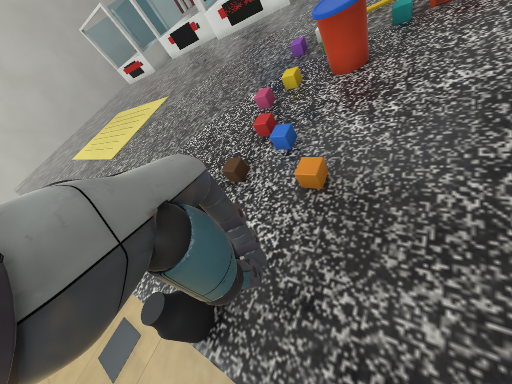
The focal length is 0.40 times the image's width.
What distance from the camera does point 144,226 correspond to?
0.080m

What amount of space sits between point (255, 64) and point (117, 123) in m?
0.920

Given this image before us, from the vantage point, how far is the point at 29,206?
0.200 ft

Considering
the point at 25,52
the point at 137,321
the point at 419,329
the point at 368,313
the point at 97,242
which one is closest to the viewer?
the point at 97,242

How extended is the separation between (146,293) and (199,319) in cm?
15.1

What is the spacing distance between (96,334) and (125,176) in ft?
0.182

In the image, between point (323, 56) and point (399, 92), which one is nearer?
point (399, 92)

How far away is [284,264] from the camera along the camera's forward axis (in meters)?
0.267

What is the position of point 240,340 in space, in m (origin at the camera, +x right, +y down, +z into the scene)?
(-0.017, 0.165, 0.239)

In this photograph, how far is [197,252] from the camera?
0.317 feet

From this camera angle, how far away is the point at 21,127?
1942 mm

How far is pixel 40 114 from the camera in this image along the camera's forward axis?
202.9 cm

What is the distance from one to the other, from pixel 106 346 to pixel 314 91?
1934 millimetres

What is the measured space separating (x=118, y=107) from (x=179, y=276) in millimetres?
1863

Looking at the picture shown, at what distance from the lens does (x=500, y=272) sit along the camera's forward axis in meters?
0.175

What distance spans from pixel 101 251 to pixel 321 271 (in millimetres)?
225

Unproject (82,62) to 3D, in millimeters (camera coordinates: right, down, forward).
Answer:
(-1797, -1341, 2234)

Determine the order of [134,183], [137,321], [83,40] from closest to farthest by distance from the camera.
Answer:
[134,183] < [137,321] < [83,40]

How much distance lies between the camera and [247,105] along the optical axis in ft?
1.893

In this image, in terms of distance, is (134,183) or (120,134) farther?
(120,134)

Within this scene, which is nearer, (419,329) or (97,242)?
(97,242)

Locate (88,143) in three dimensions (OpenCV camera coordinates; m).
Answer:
(-0.991, -0.287, 1.276)

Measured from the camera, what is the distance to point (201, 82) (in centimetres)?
91.7
